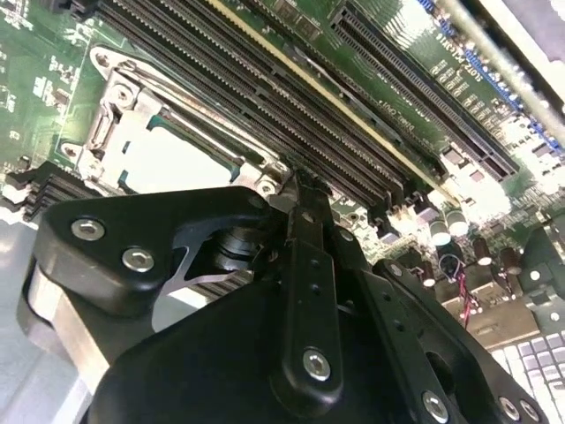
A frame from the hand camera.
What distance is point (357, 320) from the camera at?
approx. 3.5 inches
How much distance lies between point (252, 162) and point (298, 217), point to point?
approx. 1.8 inches
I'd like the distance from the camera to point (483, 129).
approx. 5.0 inches
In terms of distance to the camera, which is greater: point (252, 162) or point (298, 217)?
point (252, 162)
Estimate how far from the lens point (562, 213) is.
approx. 6.0 inches
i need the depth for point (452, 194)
approx. 5.8 inches
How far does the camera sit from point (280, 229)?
approx. 4.6 inches
